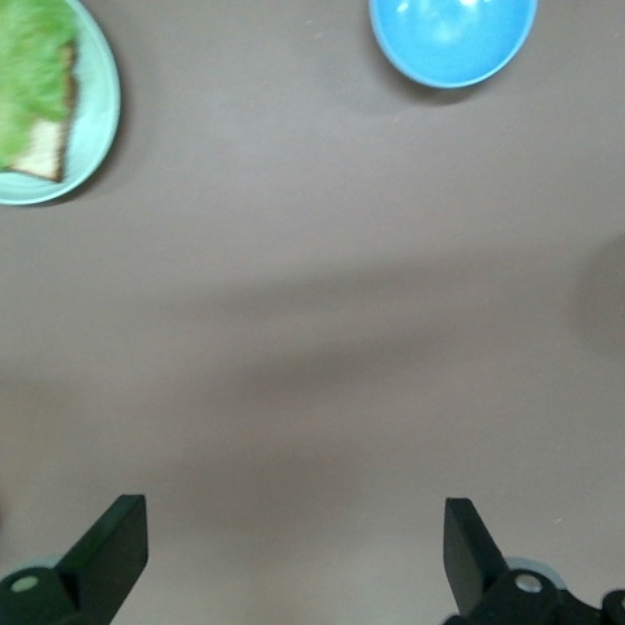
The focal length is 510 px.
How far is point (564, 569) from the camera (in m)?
0.611
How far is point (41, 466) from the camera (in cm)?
55.5
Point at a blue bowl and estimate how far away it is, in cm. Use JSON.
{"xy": [448, 44], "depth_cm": 45.3}
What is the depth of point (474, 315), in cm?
52.5
